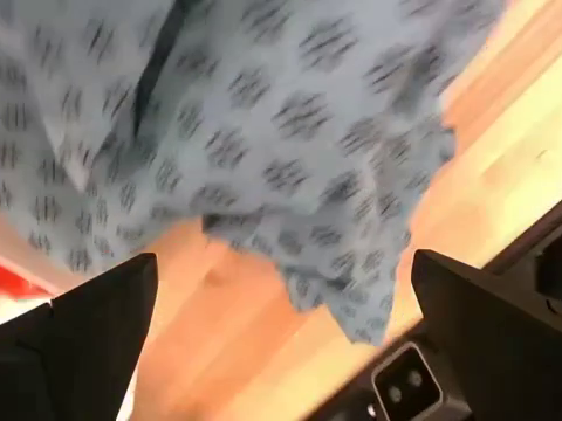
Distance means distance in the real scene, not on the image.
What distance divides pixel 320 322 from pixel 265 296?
47 mm

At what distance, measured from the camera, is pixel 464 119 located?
19.7 cm

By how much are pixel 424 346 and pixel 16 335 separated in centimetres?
24.4

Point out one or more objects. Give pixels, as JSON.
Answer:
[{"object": "teal patterned cloth", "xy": [273, 129]}]

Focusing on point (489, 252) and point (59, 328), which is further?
point (489, 252)

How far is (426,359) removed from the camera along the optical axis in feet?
0.80

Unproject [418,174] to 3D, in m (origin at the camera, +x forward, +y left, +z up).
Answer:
(0.194, -0.068, 0.018)

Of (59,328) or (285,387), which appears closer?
(59,328)

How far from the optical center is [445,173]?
211mm

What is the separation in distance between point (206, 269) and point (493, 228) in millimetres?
176

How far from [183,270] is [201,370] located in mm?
95

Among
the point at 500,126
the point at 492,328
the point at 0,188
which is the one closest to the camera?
the point at 492,328

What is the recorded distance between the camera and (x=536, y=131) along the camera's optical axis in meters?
0.20

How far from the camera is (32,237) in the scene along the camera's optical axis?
0.16 meters

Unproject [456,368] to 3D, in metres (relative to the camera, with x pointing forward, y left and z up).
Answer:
(0.092, -0.041, -0.038)

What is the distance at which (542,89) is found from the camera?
0.19 meters

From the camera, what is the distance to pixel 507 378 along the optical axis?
7.6 cm

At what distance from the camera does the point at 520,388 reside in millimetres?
73
